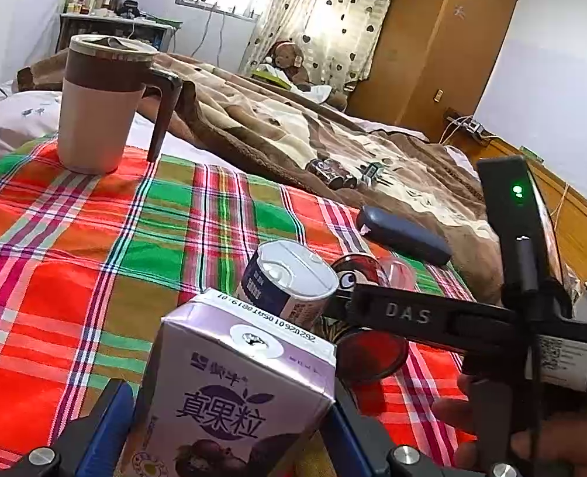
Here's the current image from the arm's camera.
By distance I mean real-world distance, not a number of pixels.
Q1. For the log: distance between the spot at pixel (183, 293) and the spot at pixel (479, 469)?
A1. The distance is about 19.9 centimeters.

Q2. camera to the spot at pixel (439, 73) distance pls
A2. Approximately 198.5 centimeters.

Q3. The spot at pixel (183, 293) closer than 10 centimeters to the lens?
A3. Nope.

